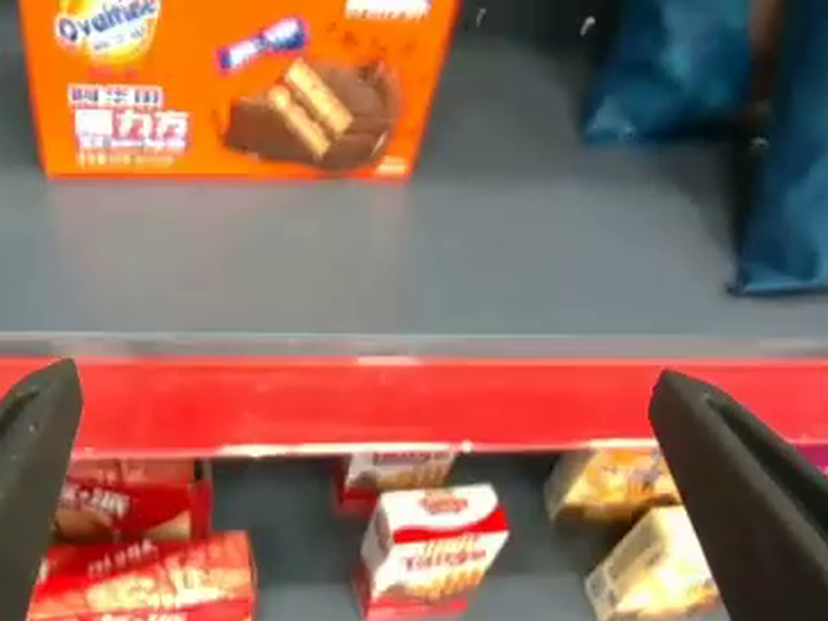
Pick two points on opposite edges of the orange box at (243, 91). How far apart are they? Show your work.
Actual span ≈ 16.2 cm
Edge pixels: (30, 91), (434, 91)
Apparent span = 434 - 30 = 404 px
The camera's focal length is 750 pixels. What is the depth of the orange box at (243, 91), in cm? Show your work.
Depth = focal length * actual span / apparent span = 750 * 16.2 / 404 = 30.1 cm
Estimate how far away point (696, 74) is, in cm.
37.6
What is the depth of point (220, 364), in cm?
26.4
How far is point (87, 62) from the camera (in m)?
0.280
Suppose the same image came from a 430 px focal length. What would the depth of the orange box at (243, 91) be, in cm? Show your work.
Depth = focal length * actual span / apparent span = 430 * 16.2 / 404 = 17.2 cm
